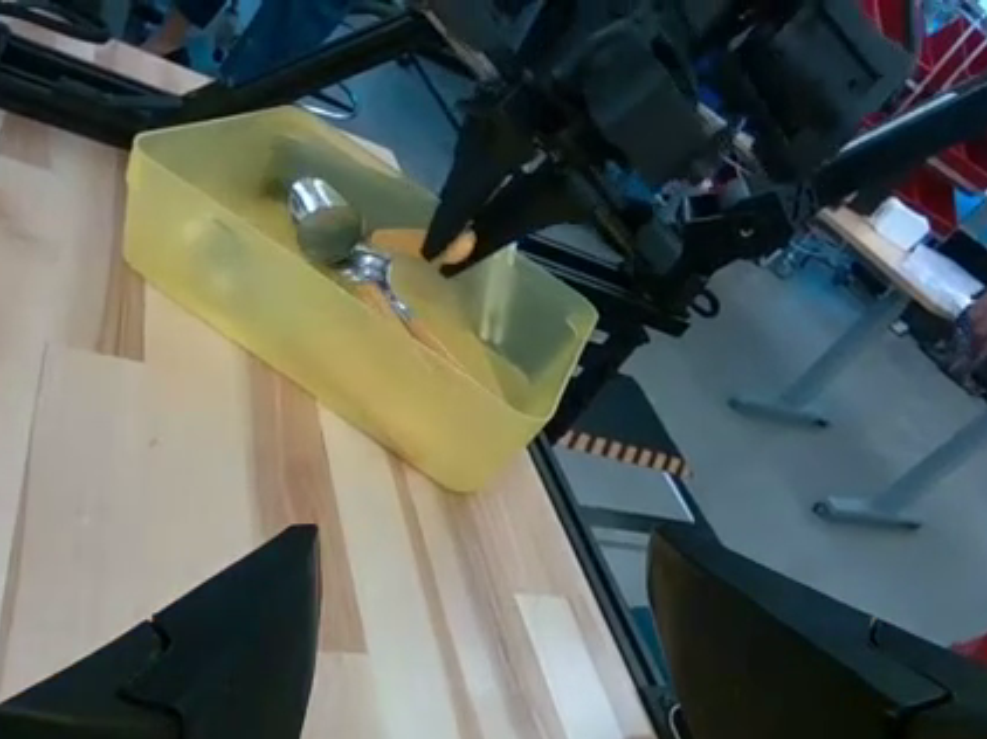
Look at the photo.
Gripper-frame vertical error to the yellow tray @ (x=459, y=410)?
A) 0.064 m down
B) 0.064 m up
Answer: A
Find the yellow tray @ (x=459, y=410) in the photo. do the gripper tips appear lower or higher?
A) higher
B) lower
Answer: B
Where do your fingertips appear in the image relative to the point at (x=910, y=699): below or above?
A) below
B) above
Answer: B
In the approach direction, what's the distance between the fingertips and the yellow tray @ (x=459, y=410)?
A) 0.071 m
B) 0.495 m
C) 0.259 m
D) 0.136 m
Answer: C
